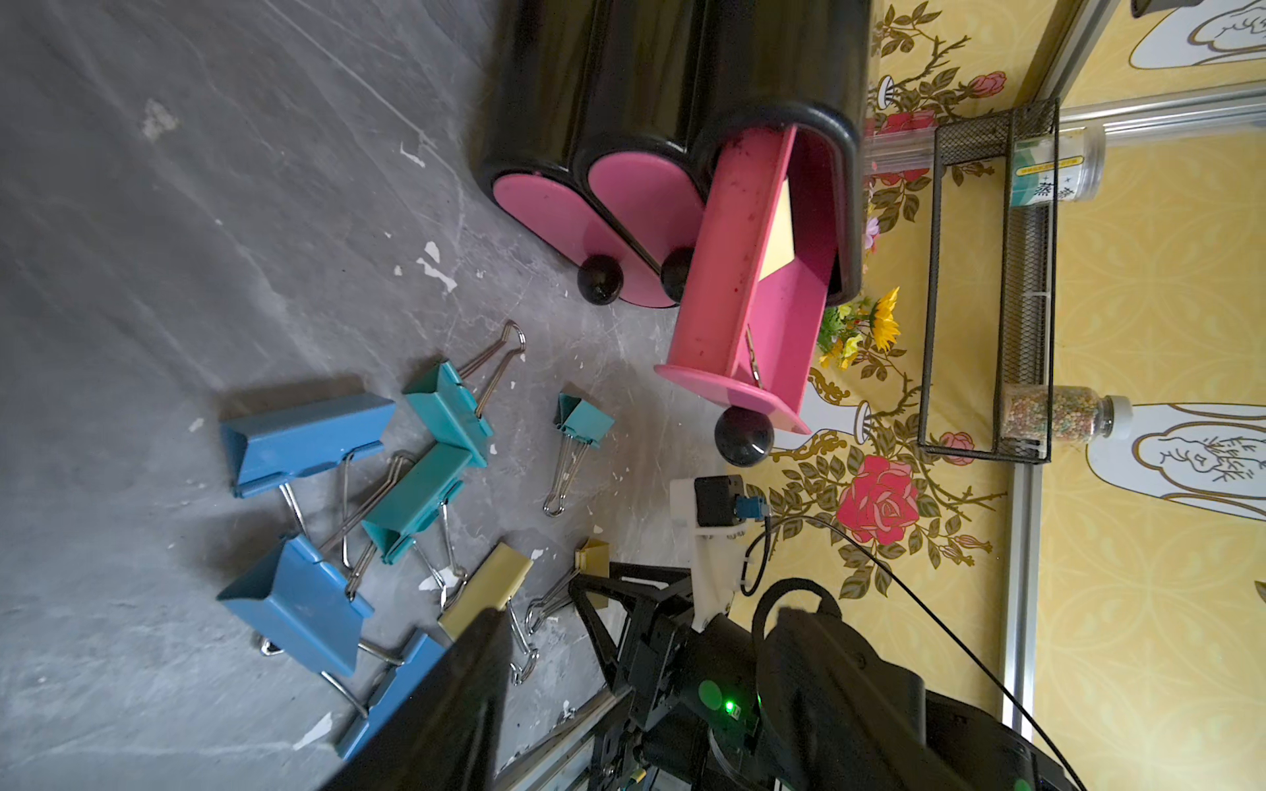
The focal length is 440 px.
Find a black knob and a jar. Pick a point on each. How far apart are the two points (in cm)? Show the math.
Black knob: at (745, 430), depth: about 22.0 cm
Jar: at (1088, 416), depth: about 49.8 cm
Offset in the image plane: about 45.8 cm
Depth offset = 49.8 - 22.0 = 27.8 cm
Distance = sqrt(offset in the image plane^2 + depth offset^2) = sqrt(45.8^2 + 27.8^2) = 53.6 cm
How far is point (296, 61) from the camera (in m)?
0.160
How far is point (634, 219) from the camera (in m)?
0.237
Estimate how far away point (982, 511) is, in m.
0.626
